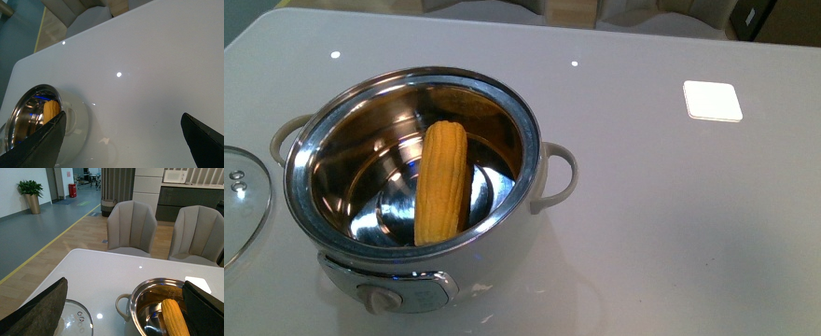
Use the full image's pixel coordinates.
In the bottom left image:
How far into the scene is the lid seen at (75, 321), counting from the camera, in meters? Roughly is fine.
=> roughly 0.46 m
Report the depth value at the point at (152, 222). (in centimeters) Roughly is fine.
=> roughly 130 cm
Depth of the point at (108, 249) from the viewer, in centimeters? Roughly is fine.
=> roughly 150 cm
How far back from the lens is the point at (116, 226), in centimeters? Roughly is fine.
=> roughly 142 cm
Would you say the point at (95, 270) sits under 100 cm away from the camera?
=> yes
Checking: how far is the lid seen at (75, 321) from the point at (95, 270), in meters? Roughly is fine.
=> roughly 0.29 m
